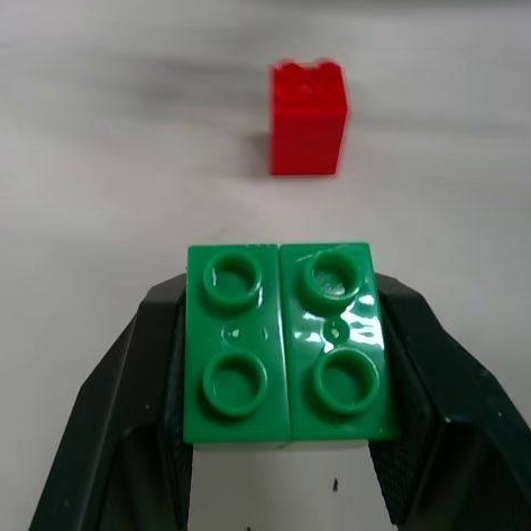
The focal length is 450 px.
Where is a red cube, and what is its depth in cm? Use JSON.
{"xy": [310, 98], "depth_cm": 17.5}
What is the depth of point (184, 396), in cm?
6.9
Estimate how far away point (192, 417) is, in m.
0.068
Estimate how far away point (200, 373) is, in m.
0.071
